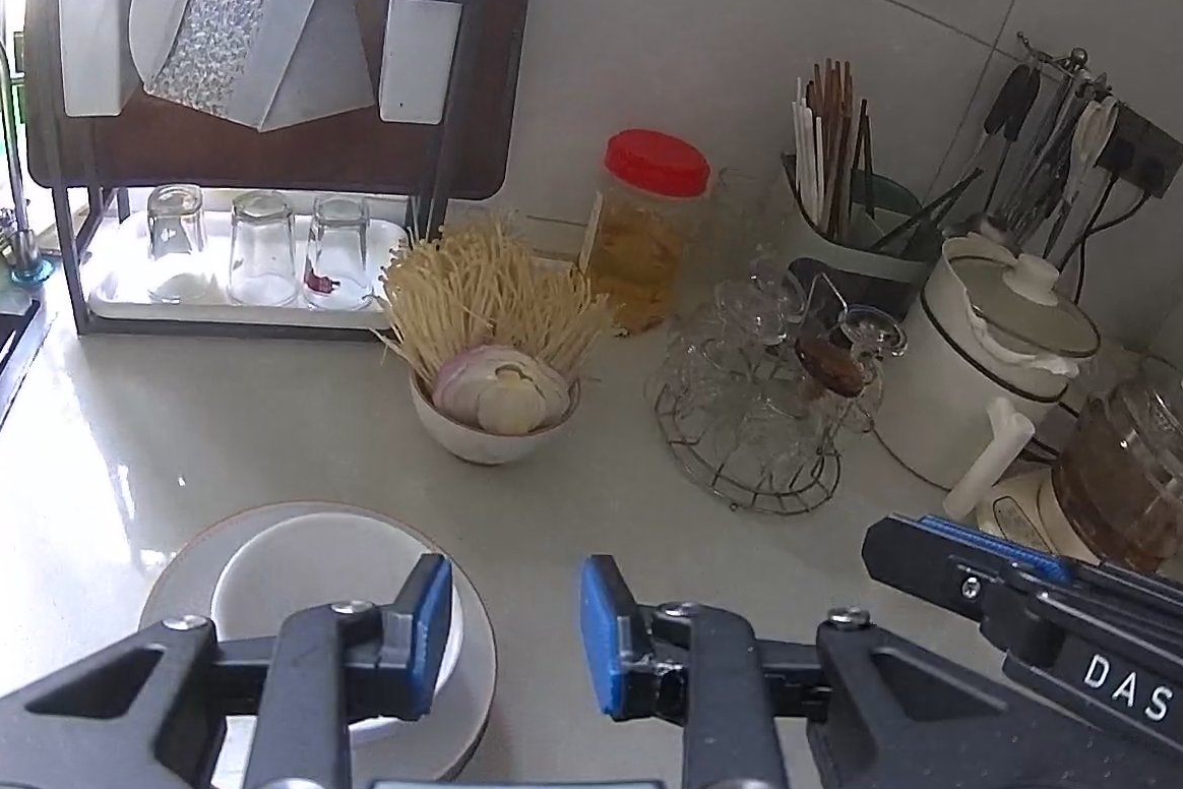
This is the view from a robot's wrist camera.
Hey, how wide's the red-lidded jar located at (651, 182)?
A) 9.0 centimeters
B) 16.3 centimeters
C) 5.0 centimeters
A) 9.0 centimeters
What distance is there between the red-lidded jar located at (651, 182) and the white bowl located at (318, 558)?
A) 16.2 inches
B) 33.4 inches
A) 16.2 inches
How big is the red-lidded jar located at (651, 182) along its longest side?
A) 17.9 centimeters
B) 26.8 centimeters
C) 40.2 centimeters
A) 17.9 centimeters
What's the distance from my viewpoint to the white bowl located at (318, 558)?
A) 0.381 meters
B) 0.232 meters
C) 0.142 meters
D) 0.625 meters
A) 0.381 meters
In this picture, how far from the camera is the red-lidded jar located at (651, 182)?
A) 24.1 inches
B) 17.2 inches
A) 24.1 inches
